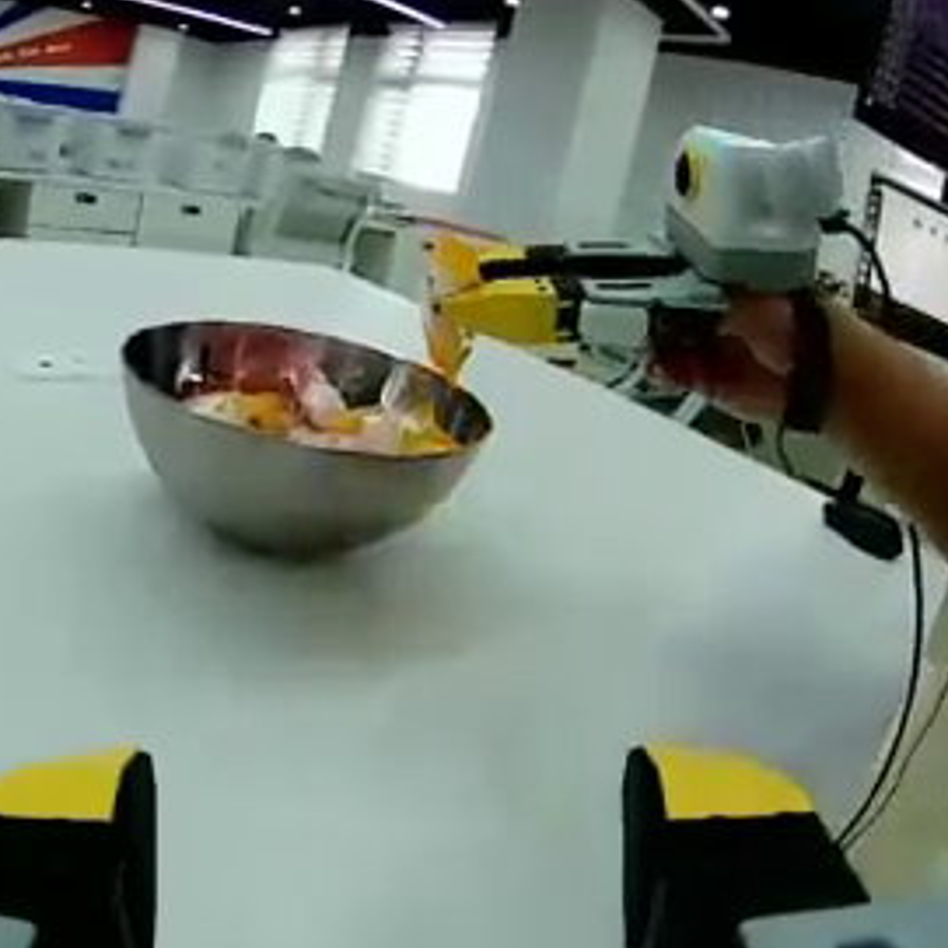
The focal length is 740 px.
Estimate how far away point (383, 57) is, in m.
5.716
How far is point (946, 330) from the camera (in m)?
0.834
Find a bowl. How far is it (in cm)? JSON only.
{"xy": [271, 494], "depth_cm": 31.7}
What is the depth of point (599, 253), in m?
0.372
